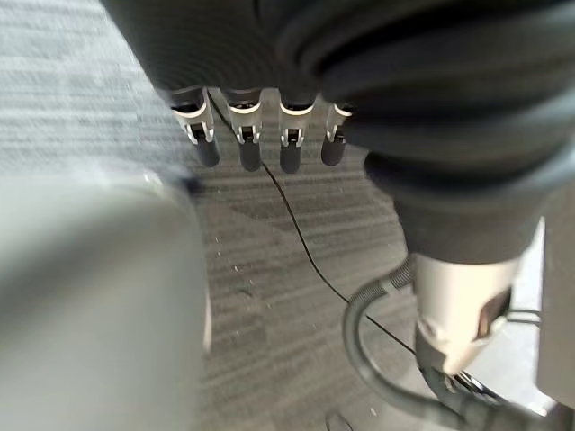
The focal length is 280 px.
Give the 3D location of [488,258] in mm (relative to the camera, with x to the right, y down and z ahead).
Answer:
(89, 19, 121)

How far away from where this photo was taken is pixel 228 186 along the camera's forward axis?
0.659 meters

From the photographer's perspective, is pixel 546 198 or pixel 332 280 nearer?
pixel 546 198

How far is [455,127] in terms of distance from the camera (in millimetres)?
69

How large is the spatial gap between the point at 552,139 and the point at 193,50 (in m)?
0.093

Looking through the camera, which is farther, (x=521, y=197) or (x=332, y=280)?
(x=332, y=280)

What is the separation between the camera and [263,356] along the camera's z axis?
72.7 cm

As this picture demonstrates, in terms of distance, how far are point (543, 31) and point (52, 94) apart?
0.667 m

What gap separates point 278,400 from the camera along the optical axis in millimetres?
755

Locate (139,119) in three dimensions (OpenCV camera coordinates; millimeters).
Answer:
(-289, -188, 568)

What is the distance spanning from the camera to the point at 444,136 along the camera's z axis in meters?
0.070

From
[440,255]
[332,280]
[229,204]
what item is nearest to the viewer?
[440,255]

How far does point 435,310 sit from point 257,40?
18.2cm

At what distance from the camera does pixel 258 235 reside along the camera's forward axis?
2.305 ft

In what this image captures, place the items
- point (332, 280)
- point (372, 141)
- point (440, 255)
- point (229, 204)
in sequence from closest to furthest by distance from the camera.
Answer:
point (372, 141), point (440, 255), point (229, 204), point (332, 280)

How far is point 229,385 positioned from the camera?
68.9cm

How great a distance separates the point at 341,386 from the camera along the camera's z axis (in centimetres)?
85.4

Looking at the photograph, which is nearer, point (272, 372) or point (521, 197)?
point (521, 197)

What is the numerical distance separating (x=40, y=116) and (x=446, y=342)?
677mm

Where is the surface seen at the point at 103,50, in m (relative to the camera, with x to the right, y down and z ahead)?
(-0.337, -0.302, 0.537)

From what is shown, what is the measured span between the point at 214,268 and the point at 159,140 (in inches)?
11.78

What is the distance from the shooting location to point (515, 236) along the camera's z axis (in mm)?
107

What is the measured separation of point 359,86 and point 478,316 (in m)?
0.176
